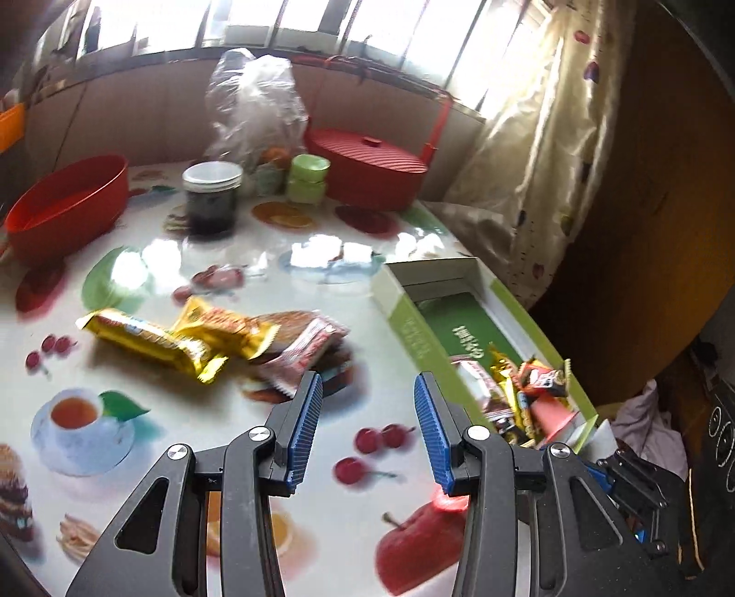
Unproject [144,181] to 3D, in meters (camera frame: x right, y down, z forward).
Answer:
(-0.353, -0.202, 0.312)

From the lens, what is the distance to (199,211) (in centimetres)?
26.2

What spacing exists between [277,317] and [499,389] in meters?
0.195

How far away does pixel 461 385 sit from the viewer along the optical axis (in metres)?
0.192

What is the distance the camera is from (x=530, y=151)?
570 millimetres

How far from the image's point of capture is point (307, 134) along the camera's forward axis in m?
0.388

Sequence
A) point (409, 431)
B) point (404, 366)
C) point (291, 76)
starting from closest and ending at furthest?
point (409, 431), point (404, 366), point (291, 76)

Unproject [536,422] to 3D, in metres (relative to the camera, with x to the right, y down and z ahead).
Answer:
(0.167, 0.111, 0.222)

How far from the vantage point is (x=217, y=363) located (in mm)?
171

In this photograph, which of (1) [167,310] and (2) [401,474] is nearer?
(2) [401,474]

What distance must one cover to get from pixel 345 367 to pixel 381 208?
29.2 centimetres

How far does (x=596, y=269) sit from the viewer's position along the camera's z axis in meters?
0.665

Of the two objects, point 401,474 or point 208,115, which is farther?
point 208,115

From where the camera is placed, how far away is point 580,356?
759 mm

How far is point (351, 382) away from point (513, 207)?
0.641m

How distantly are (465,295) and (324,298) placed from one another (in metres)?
0.173

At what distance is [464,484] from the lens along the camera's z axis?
0.063 metres

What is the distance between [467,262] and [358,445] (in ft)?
0.810

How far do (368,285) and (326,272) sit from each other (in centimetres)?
4.5

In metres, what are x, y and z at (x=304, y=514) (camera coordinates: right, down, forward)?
(-0.036, 0.123, 0.133)

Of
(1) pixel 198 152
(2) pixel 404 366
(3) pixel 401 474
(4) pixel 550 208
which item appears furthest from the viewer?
(4) pixel 550 208

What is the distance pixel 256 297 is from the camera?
235mm

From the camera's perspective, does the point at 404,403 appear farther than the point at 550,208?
No
